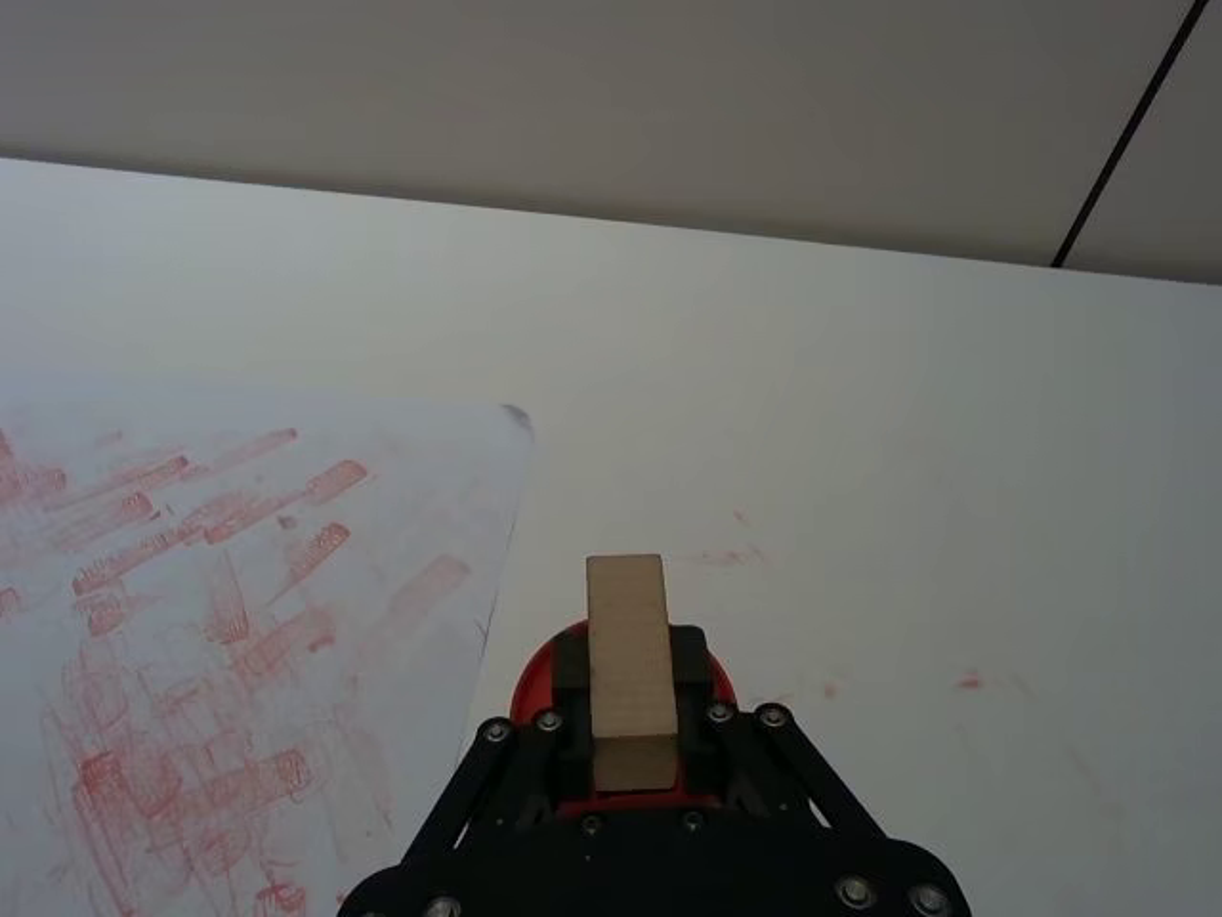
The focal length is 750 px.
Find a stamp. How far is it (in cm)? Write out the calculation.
Location: (629, 665)
Endpoints: (624, 556), (638, 789)
Size in pixels = √((638 - 624)² + (789 - 556)²) = 233 px
Physical size ≈ 4.8 cm
Distance from the camera = focal length × physical size / size in pixels = 750 × 4.8 / 233 = 15.5 cm
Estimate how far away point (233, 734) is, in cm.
20.9
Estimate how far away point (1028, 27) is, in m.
0.269
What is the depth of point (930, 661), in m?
0.224
